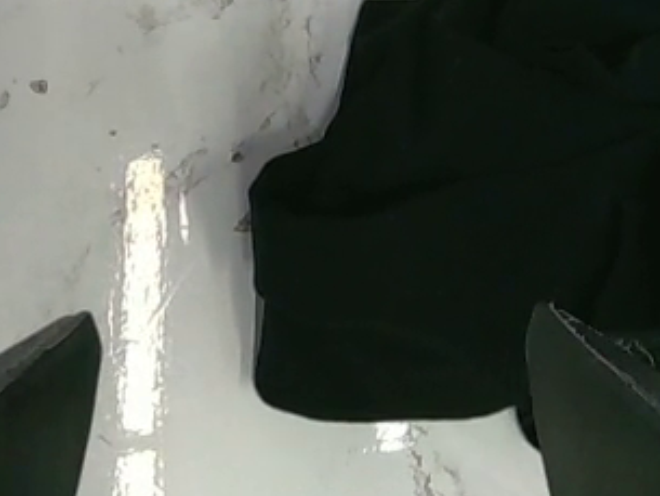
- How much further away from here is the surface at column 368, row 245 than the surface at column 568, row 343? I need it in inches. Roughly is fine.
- 6 in
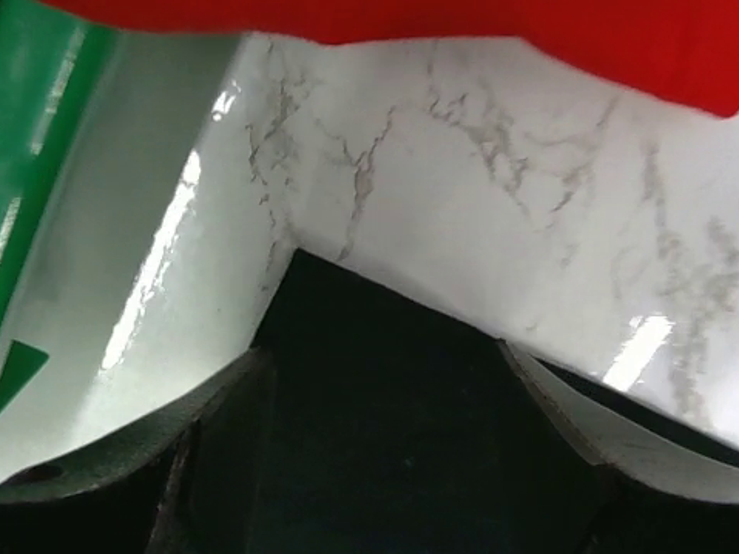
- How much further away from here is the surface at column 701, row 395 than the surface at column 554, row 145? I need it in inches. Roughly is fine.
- 1 in
